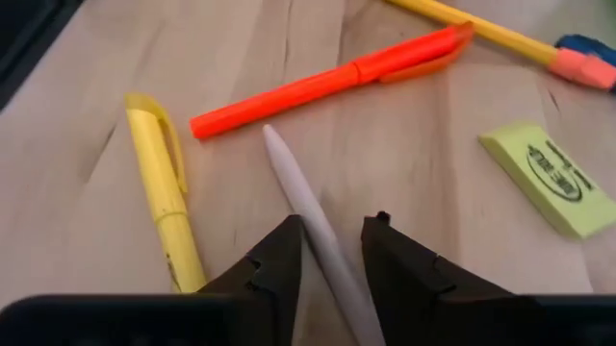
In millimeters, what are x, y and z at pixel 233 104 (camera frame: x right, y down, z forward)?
(-31, -29, 129)

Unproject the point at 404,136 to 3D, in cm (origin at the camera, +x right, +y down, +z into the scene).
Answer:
(4.0, -1.5, 12.8)

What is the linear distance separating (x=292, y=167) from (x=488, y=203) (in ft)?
0.244

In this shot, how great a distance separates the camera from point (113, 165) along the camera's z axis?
0.122m

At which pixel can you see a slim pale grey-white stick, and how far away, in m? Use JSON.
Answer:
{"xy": [313, 226], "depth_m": 0.108}

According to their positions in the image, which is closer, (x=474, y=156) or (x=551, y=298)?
(x=551, y=298)

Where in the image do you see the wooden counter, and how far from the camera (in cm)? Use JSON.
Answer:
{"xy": [414, 183], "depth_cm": 11.9}

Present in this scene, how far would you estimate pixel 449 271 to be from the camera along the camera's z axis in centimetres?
6.7

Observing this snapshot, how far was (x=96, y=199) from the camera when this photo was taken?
116 mm

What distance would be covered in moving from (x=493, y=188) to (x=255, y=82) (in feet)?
0.356

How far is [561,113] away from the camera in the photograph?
0.134 m

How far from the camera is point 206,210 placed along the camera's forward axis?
114 millimetres

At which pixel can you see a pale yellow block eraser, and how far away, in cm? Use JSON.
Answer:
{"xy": [549, 177], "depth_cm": 11.3}

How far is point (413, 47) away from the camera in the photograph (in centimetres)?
13.8

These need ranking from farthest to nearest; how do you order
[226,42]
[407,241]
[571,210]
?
[226,42] → [571,210] → [407,241]

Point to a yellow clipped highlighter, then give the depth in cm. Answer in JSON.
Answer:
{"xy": [166, 192], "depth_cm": 10.9}

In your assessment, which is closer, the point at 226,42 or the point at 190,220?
the point at 190,220

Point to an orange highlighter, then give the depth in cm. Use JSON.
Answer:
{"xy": [327, 82], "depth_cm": 13.2}

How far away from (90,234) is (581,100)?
20.8 centimetres

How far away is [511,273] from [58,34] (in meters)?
0.229

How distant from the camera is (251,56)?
15.0 cm

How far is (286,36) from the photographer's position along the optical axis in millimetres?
156
